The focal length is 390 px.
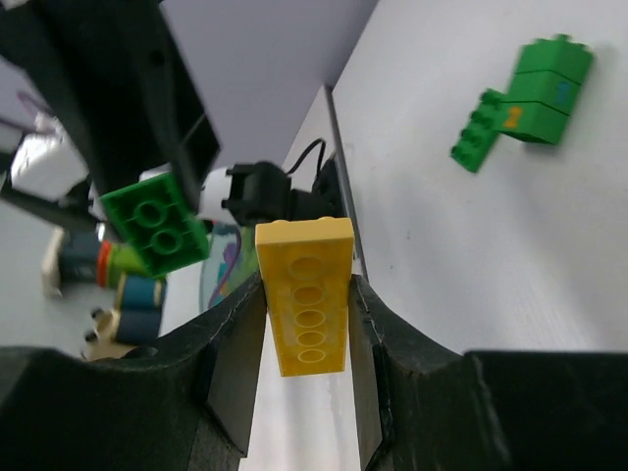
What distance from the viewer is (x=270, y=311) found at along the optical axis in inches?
5.84

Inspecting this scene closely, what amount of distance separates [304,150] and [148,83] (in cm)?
53.8

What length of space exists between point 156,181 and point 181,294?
1950mm

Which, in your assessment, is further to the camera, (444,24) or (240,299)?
(444,24)

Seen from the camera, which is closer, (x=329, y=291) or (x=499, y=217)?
(x=329, y=291)

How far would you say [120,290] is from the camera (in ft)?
7.824

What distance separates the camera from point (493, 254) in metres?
0.287

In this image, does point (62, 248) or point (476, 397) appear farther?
point (62, 248)

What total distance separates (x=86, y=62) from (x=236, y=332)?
0.188m

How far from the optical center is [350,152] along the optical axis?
569 mm

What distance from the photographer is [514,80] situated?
0.256m

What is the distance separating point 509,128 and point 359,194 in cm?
27.2

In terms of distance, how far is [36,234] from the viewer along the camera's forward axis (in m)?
2.455

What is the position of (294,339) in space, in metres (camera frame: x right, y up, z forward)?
(-0.011, -0.045, 0.163)

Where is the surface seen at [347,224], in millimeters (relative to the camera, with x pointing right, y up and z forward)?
(9, 3, 127)

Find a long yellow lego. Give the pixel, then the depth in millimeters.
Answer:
(304, 304), 145 millimeters

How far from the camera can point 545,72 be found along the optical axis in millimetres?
236

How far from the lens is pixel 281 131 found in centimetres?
80.5
